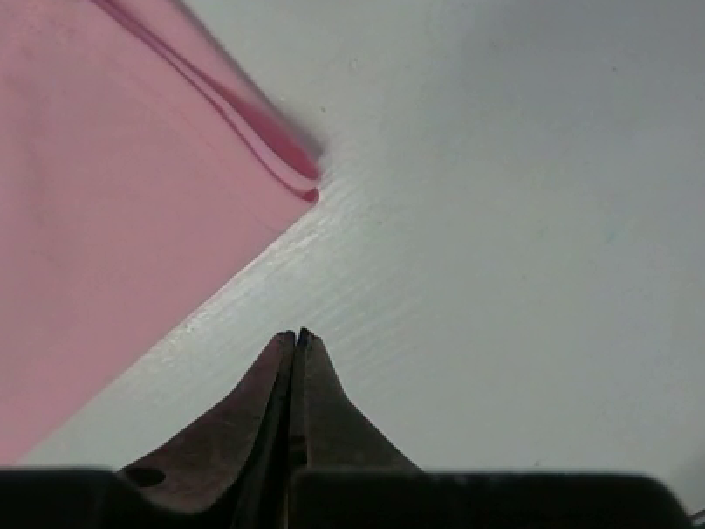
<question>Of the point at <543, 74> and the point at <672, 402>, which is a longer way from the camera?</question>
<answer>point at <672, 402></answer>
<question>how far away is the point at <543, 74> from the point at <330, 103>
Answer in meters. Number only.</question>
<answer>0.070</answer>
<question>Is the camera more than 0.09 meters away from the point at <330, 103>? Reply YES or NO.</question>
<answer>YES.</answer>
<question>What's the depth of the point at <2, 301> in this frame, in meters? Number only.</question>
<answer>0.265</answer>
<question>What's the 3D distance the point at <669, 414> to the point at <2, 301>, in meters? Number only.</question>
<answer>0.289</answer>
